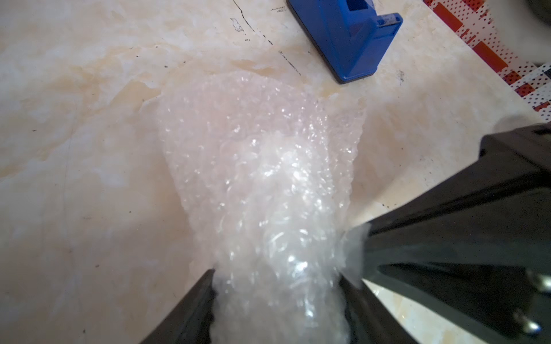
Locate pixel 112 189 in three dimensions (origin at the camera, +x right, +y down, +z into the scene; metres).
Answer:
(-0.127, 0.014, 0.148)

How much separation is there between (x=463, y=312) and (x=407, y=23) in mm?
413

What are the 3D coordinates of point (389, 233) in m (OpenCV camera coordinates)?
(0.053, 0.028, 0.091)

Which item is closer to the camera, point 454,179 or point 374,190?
point 454,179

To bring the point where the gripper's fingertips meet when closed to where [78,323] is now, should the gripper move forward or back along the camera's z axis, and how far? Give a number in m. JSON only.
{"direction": "forward", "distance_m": 0.024}

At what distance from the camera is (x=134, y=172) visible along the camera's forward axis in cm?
15.5

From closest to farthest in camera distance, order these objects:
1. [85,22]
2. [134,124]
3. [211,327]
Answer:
[211,327], [134,124], [85,22]

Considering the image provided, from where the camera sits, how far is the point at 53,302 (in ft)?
0.393

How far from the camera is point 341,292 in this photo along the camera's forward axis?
8.4 centimetres

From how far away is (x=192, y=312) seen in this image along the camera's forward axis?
2.72 inches

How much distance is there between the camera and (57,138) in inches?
5.97

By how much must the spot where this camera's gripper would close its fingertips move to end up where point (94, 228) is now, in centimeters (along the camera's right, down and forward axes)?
(-13.0, -1.2, 4.2)

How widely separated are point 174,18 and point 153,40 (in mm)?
41

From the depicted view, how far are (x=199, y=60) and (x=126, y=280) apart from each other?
198mm

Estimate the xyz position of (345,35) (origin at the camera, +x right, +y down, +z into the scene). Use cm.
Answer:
(7.6, -14.1, 21.5)

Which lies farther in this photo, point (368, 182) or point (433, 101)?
point (433, 101)

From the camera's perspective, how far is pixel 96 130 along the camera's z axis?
160 mm

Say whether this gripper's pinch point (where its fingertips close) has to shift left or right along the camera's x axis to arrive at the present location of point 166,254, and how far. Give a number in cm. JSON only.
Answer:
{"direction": "left", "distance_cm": 8.1}

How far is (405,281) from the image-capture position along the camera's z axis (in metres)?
0.094

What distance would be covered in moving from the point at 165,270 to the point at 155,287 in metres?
0.011

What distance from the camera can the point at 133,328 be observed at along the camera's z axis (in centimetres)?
12.4

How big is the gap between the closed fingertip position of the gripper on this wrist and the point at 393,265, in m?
0.058

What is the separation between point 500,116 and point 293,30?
1.121 ft

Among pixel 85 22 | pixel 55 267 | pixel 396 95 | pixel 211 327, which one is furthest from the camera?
pixel 396 95

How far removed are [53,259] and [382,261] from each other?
0.202 meters

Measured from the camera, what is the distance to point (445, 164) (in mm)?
234

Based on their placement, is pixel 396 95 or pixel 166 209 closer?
pixel 166 209
